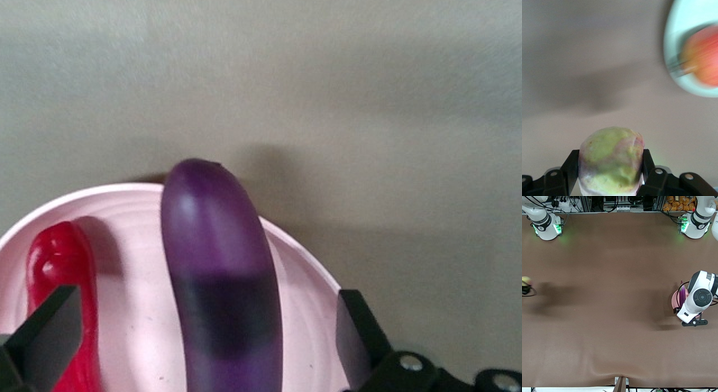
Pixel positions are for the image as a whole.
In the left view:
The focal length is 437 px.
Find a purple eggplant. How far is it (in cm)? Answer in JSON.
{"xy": [224, 290], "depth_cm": 13.9}
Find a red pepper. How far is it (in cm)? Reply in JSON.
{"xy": [65, 269], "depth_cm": 18.8}
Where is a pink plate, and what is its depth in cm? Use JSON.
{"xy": [139, 323], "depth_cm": 21.8}
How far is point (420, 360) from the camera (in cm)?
10.4
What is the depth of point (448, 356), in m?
0.200
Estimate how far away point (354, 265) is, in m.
0.197
